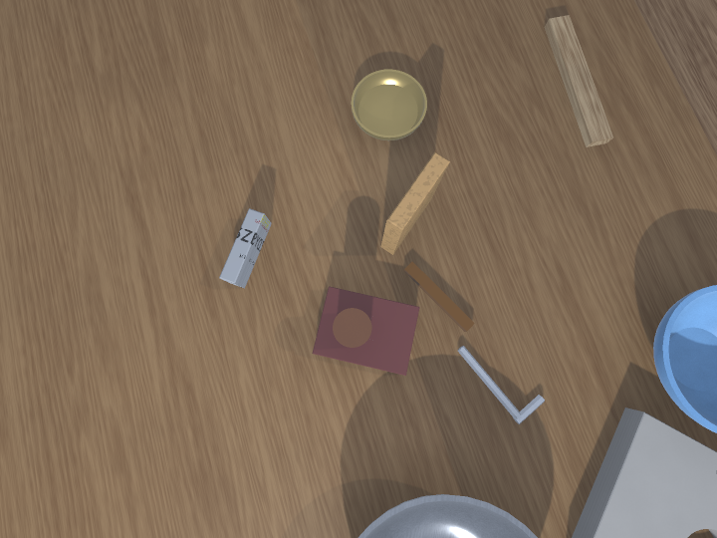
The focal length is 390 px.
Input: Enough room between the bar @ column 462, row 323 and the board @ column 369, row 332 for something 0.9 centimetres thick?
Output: Yep.
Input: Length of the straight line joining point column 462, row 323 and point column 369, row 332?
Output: 8.0 centimetres.
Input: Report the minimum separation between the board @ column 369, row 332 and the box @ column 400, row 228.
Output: 3.5 centimetres.
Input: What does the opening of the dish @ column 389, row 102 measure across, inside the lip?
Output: 5.5 centimetres.
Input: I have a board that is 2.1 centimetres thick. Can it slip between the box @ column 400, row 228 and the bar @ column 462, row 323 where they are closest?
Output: Nope.
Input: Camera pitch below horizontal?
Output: 79°.
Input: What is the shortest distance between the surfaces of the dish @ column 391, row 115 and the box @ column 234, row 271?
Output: 10.0 centimetres.
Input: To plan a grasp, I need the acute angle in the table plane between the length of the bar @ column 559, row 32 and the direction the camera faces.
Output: 11°.
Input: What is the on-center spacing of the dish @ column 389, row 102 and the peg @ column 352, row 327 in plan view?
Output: 17.6 centimetres.
